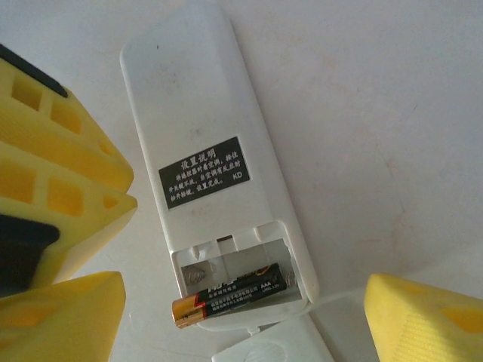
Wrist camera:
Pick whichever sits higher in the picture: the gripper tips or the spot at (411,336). The gripper tips are higher in the picture.
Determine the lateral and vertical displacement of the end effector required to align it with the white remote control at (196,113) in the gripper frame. It's 0.019 m left and 0.043 m up.
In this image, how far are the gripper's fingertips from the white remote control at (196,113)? About 0.068 m straight-line.
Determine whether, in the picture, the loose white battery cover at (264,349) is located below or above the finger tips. The loose white battery cover at (264,349) appears below the finger tips in the picture.
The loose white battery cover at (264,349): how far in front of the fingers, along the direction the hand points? Around 0.006 m to go.
